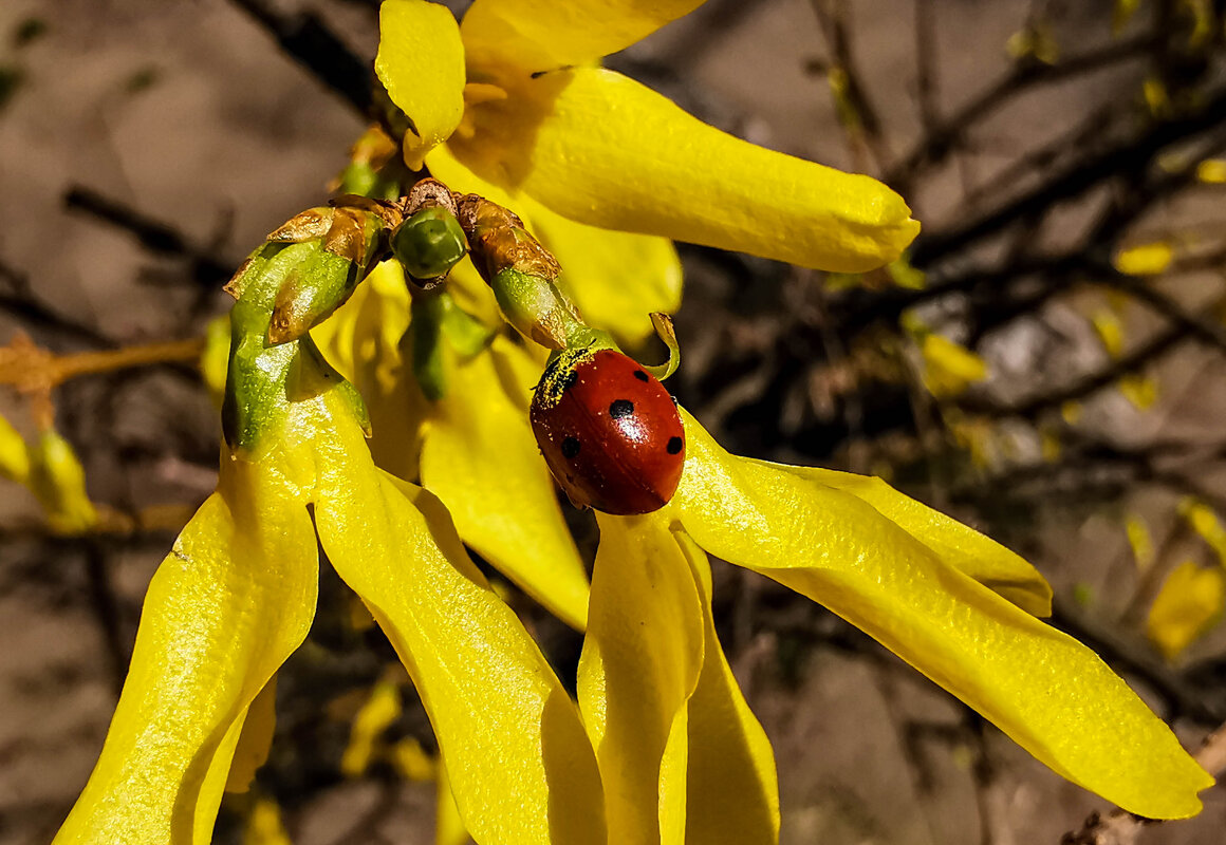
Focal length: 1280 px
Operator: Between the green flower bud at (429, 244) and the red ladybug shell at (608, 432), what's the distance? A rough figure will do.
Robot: 0.01 m
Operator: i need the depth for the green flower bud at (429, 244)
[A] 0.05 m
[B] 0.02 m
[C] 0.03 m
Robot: [A] 0.05 m
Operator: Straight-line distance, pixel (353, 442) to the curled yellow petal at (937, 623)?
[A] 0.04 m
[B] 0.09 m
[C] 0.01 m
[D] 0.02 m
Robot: [D] 0.02 m
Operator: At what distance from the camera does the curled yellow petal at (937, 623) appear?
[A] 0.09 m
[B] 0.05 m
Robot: [B] 0.05 m
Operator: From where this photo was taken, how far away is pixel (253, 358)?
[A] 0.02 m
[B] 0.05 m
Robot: [B] 0.05 m
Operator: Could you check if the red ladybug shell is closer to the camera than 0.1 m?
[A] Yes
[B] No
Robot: [A] Yes
